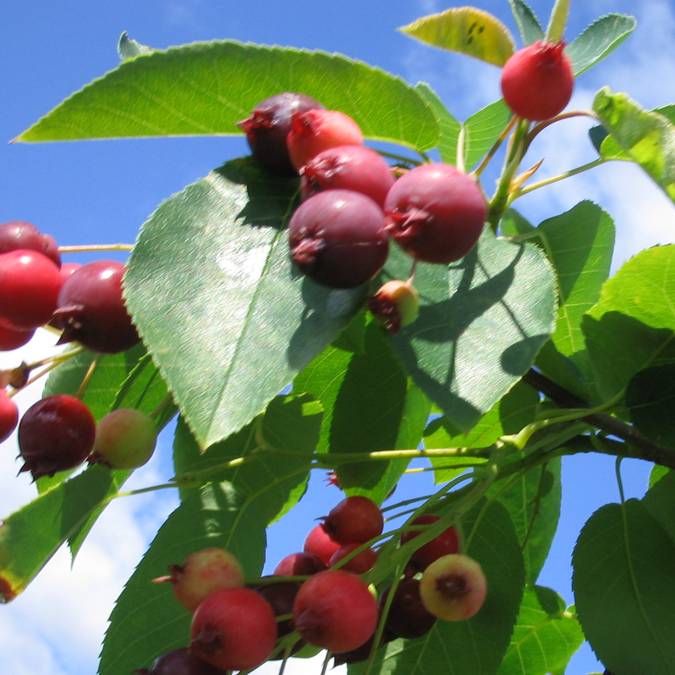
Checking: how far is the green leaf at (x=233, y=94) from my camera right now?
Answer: The green leaf at (x=233, y=94) appears at a camera distance of 0.141 m.
